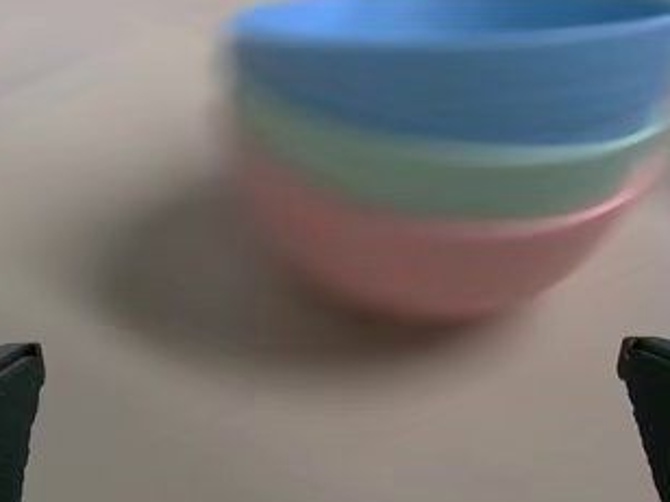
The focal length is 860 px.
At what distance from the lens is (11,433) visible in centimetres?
8.6

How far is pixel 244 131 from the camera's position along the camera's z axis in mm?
248

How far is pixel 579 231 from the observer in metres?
0.242

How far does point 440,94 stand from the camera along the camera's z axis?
0.213 metres

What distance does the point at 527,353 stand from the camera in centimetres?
27.2

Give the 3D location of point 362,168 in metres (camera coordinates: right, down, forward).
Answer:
(0.007, -0.021, 0.226)

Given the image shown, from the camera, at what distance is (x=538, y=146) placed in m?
0.221

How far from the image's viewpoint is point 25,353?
9.5 centimetres

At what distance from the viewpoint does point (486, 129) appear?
0.711ft

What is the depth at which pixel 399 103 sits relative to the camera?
0.216 metres
